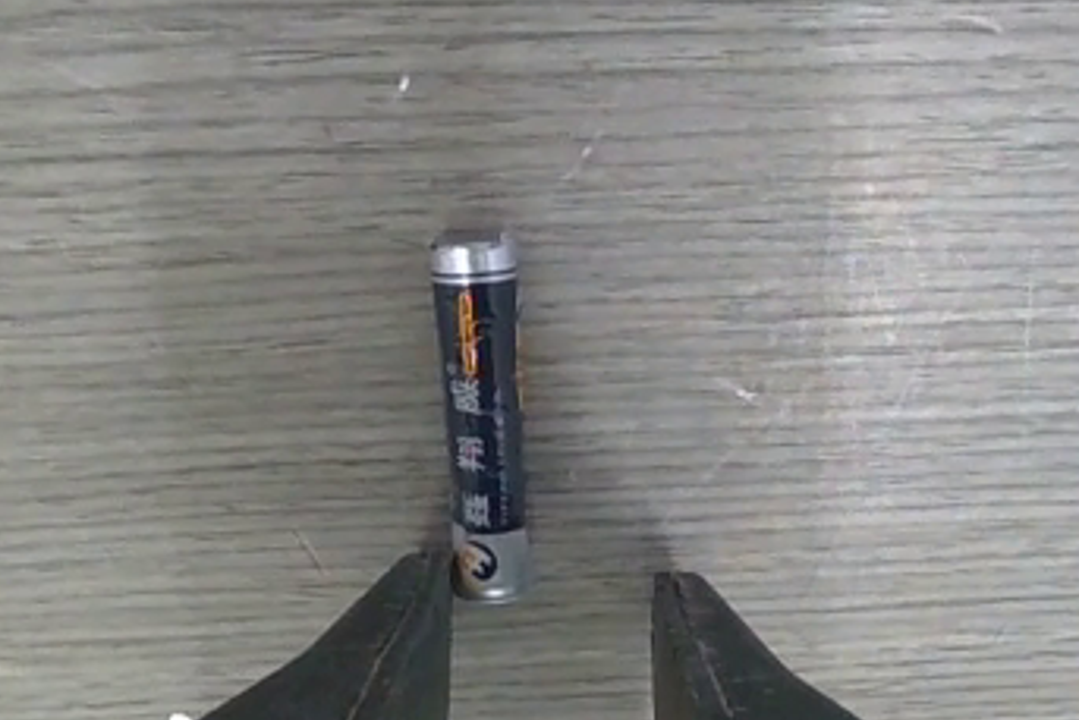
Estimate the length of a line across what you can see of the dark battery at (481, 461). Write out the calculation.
Real size ≈ 4.3 cm
Endpoints: (473, 230), (486, 597)
Apparent size = √((486 - 473)² + (597 - 230)²) = 367 px
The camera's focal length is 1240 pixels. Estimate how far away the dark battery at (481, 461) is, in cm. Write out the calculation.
Distance = focal length × real size / apparent size = 1240 × 4.3 / 367 = 14.5 cm
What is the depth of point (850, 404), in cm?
15.0
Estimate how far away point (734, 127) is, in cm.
13.9
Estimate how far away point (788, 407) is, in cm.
14.9
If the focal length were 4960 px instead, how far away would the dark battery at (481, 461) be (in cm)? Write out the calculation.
Distance = focal length × real size / apparent size = 4960 × 4.3 / 367 = 58.1 cm
